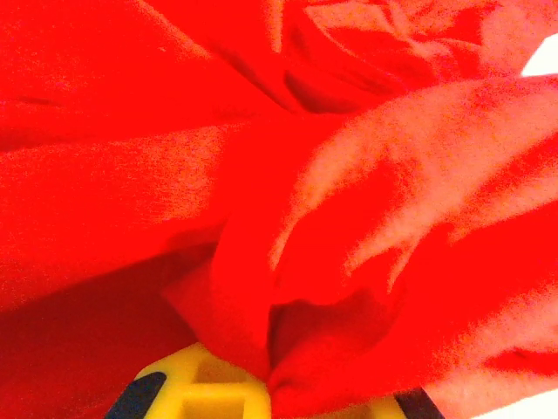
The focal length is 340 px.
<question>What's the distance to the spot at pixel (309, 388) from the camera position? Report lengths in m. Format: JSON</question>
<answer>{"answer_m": 0.061}</answer>
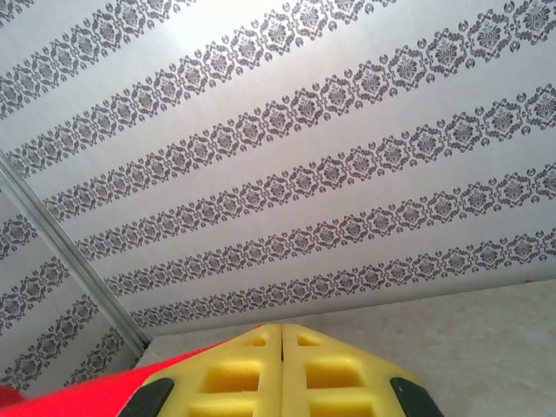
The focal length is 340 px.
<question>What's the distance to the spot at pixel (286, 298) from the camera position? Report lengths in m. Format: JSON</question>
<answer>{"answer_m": 0.858}</answer>
